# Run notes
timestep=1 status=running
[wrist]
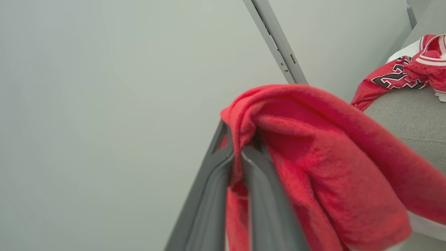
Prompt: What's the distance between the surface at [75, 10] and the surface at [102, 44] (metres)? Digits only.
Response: 0.078

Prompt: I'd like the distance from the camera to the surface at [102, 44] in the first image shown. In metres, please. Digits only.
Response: 0.462

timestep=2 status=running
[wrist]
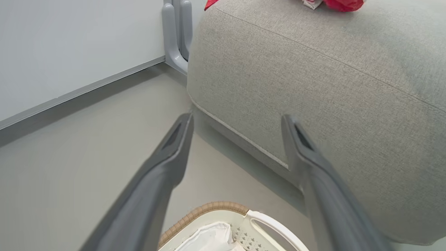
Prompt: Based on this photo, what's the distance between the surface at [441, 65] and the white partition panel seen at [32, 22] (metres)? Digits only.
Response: 0.711

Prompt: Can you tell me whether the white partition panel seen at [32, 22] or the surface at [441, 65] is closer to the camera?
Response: surface at [441, 65]

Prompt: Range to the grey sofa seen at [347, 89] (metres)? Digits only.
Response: 0.299

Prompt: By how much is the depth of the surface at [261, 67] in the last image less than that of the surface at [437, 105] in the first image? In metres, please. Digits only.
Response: 0.056

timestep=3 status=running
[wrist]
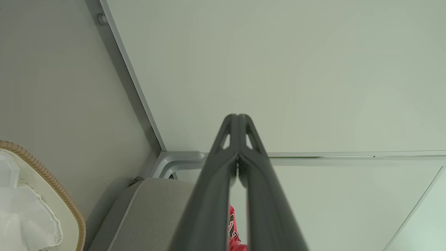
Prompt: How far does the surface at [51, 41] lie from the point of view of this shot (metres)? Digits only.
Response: 0.560

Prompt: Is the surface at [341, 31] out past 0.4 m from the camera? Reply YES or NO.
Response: YES.

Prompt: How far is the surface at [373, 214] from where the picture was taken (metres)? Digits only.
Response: 1.063

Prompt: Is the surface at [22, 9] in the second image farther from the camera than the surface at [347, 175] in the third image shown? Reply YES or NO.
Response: NO.

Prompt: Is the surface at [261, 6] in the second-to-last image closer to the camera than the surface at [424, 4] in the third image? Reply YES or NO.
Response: YES.

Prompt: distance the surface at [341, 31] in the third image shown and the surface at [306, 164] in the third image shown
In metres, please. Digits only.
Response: 0.544

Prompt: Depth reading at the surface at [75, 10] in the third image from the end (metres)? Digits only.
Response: 0.427

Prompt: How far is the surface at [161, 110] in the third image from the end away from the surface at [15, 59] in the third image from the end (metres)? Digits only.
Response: 0.288

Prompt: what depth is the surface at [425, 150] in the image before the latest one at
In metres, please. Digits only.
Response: 0.262

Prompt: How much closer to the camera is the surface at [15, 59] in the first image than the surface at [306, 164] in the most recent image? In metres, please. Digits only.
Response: 0.526

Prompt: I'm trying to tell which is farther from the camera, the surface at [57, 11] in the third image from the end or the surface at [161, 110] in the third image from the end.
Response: surface at [161, 110] in the third image from the end

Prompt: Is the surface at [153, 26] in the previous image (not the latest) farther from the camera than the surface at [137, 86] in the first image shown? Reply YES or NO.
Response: YES.

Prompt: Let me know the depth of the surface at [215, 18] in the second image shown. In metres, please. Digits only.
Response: 0.405

